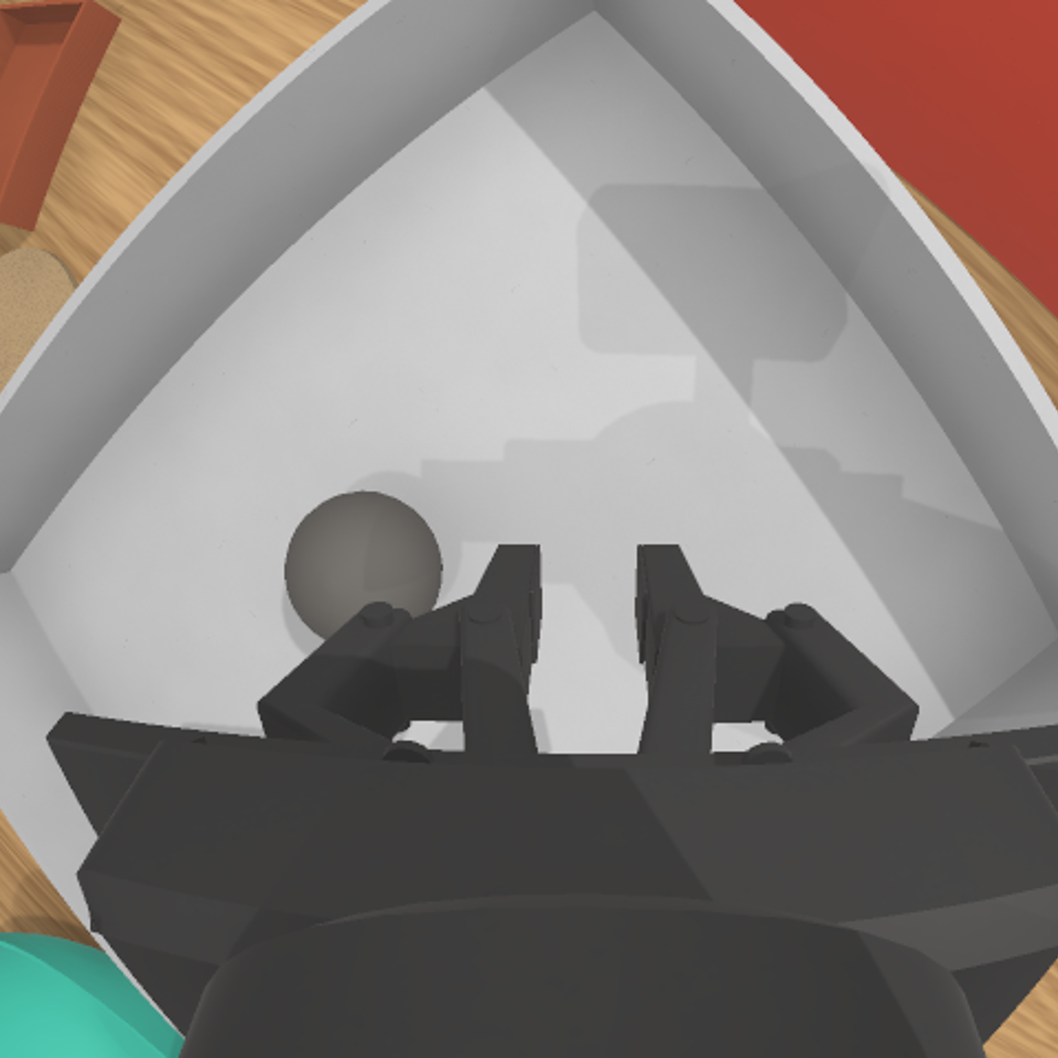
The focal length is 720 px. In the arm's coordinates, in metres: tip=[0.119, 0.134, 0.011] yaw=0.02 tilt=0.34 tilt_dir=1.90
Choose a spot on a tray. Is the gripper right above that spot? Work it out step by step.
Tray: at (7, 106)
Where the gripper would land: (618, 527)
Error right in the image ≈ -0.264 m
Error up in the image ≈ 0.183 m
Image right, in the arm's axes = (cos(yaw), sin(yaw)) = (cos(0.02), sin(0.02)) = (1.000, 0.020)
Image up, in the arm's axes = (-sin(yaw), cos(yaw)) = (-0.020, 1.000)
Move = error right × image right + error up × image up = -0.264 × (1.000, 0.020) + 0.183 × (-0.020, 1.000) = (-0.268, 0.178) m
Goal = tip + move = (0.119, 0.134) + (-0.268, 0.178) = (-0.149, 0.312) m
Distance to move = √((-0.268)² + 0.178²) = 0.322 m
Lined up (within 0.02 m)? 0.322 ≥ 0.02, so no
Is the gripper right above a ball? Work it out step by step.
Ball: at (360, 560)
Where the gripper would land: (618, 527)
Error right in the image ≈ -0.059 m
Error up in the image ≈ -0.005 m
Image right, in the arm's axes = (cos(yaw), sin(yaw)) = (cos(0.02), sin(0.02)) = (1.000, 0.020)
Image up, in the arm's axes = (-sin(yaw), cos(yaw)) = (-0.020, 1.000)
Move = error right × image right + error up × image up = -0.059 × (1.000, 0.020) + (-0.005) × (-0.020, 1.000) = (-0.059, -0.006) m
Goal = tip + move = (0.119, 0.134) + (-0.059, -0.006) = (0.060, 0.128) m
Distance to move = √((-0.059)² + (-0.006)²) = 0.059 m
Lined up (within 0.02 m)? 0.059 ≥ 0.02, so no
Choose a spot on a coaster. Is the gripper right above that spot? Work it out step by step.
Coaster: at (3, 329)
Where the gripper would land: (618, 527)
Error right in the image ≈ -0.244 m
Error up in the image ≈ 0.076 m
Image right, in the arm's axes = (cos(yaw), sin(yaw)) = (cos(0.02), sin(0.02)) = (1.000, 0.020)
Image up, in the arm's axes = (-sin(yaw), cos(yaw)) = (-0.020, 1.000)
Move = error right × image right + error up × image up = -0.244 × (1.000, 0.020) + 0.076 × (-0.020, 1.000) = (-0.246, 0.071) m
Goal = tip + move = (0.119, 0.134) + (-0.246, 0.071) = (-0.127, 0.205) m
Distance to move = √((-0.246)² + 0.071²) = 0.256 m
Lined up (within 0.02 m)? 0.256 ≥ 0.02, so no
